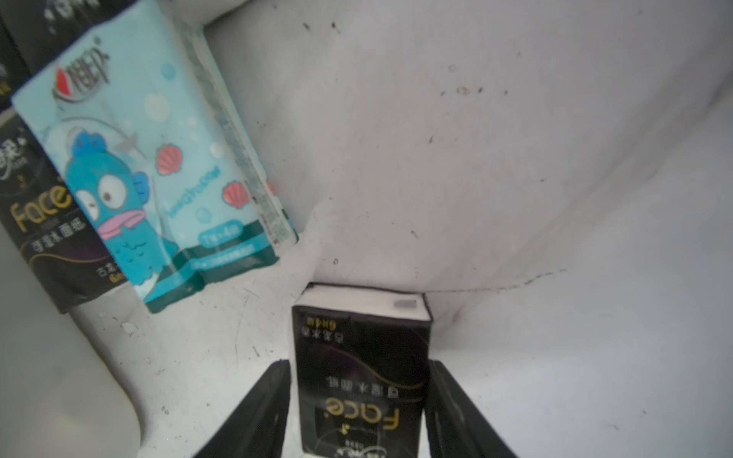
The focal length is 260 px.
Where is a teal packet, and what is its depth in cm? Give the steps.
Pixel: (128, 112)
Opposite edges: (83, 210), (235, 111)
Size in pixels = √((235 - 83)² + (210 - 111)²) = 181 px
Real size ≈ 5.4 cm
Depth = focal length · real size / size in pixels = 260 · 5.4 / 181 = 7.8 cm
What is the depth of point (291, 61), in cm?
8.3
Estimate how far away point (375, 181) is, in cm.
9.1
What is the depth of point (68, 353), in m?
0.123
